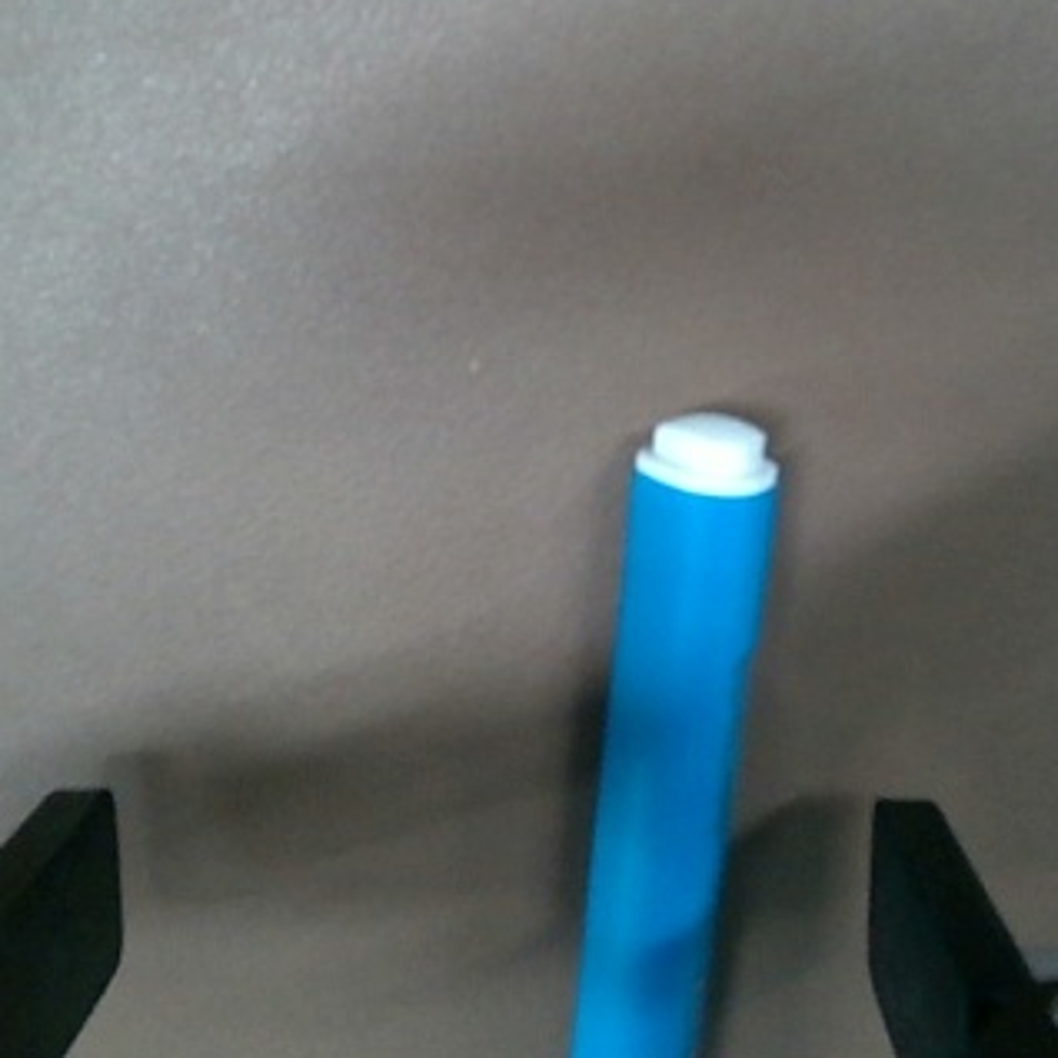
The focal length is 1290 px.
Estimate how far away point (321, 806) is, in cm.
15.5
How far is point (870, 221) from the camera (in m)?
0.143
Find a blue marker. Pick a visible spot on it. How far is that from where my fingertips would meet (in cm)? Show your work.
Where the fingertips would meet: at (509, 830), depth ≈ 16.4 cm
Blue marker: at (683, 793), depth ≈ 14.4 cm
Ahead = object depth − fingertip depth = 14.4 − 16.4 = -2.0 cm
Right of the fingertips ≈ 2.1 cm
Down from the fingertips ≈ -1.1 cm
Distance = √(ahead² + right² + down²) = √((-2.0)² + 2.1² + (-1.1)²) = 3.1 cm
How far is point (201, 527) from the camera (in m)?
0.150
